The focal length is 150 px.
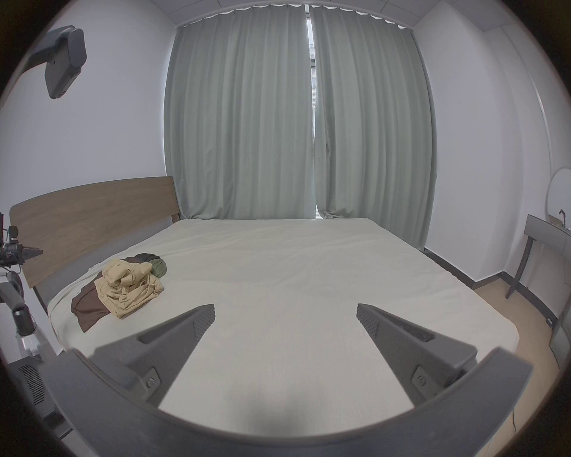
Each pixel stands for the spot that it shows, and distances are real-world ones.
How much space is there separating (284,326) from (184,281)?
445mm

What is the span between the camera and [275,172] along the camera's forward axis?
1365 millimetres

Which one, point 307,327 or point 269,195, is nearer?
point 307,327

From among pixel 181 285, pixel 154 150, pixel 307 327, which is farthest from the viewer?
pixel 154 150

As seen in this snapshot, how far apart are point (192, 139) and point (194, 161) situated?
0.728 feet

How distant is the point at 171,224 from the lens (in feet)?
4.600

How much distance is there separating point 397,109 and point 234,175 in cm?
173.9

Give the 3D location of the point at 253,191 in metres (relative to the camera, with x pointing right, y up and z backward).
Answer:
(-0.301, 0.355, -1.426)

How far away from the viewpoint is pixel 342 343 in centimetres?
30.8

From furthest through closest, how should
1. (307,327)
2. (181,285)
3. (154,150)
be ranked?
(154,150) → (181,285) → (307,327)

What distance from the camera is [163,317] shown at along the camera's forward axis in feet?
1.184

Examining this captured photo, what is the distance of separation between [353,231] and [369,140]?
0.895 meters

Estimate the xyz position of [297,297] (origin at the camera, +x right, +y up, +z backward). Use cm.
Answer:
(4.1, -22.4, -47.9)

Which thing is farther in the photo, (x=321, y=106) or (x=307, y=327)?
(x=321, y=106)

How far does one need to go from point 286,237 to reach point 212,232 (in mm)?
571

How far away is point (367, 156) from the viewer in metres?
1.267

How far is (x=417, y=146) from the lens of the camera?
113.9 cm

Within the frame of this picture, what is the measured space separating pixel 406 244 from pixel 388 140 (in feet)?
3.357

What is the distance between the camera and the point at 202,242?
36.01 inches

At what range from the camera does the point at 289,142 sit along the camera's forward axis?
1252 mm

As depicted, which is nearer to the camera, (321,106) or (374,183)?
(321,106)

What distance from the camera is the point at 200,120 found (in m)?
1.175

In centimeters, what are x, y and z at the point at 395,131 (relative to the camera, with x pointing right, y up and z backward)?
(104.0, 91.8, -111.8)
